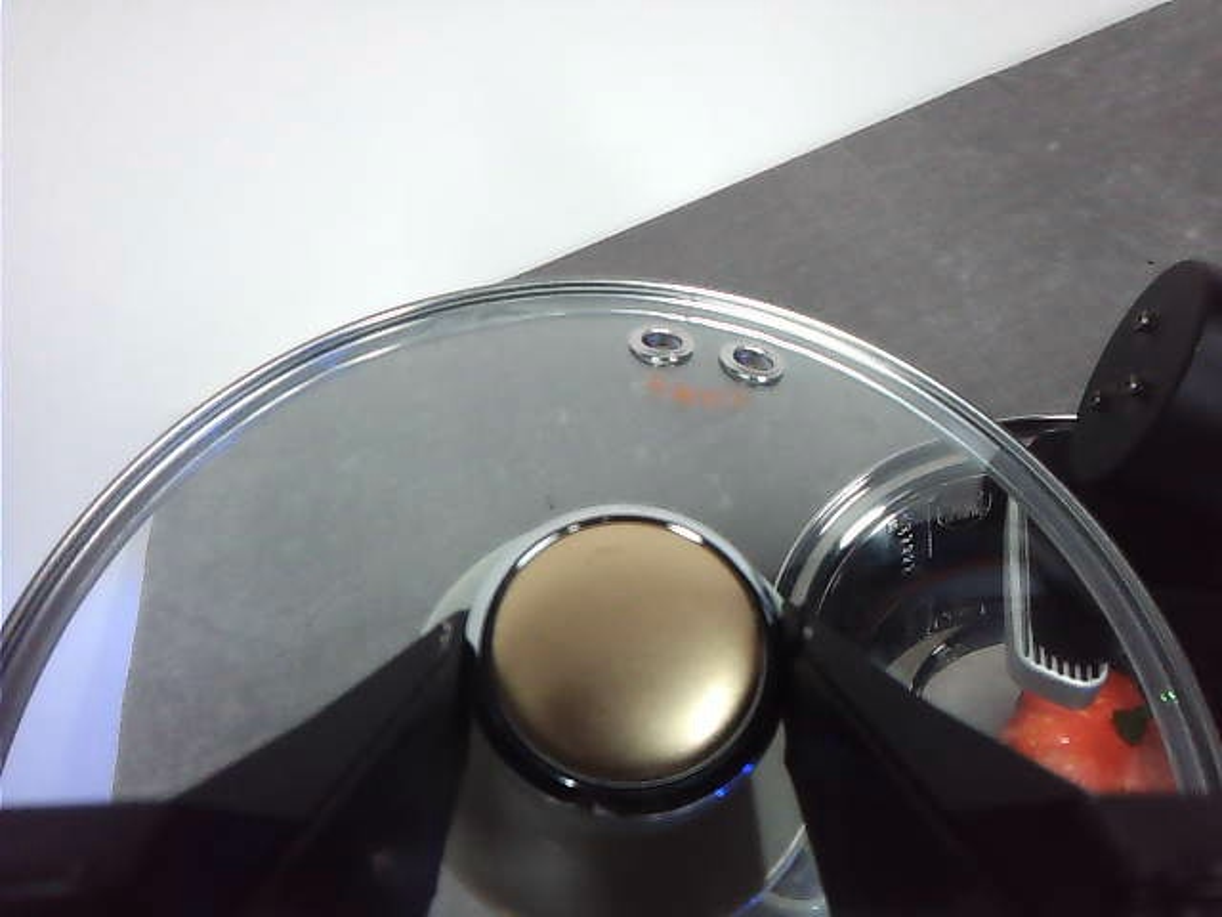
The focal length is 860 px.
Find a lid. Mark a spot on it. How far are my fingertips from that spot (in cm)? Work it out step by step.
Where the fingertips would meet: pixel (624, 635), depth: about 13.3 cm
Lid: pixel (184, 654), depth: about 61.2 cm
Ahead = object depth - fingertip depth = 61.2 - 13.3 = 47.9 cm
Right of the fingertips: about -30.9 cm
Down from the fingertips: about 11.0 cm
Straight-line distance = sqrt(ahead^2 + right^2 + down^2) = sqrt(47.9^2 + (-30.9)^2 + 11.0^2) = 58.1 cm
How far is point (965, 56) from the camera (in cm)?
81.2
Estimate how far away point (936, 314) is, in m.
0.66
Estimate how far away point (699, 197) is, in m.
0.85
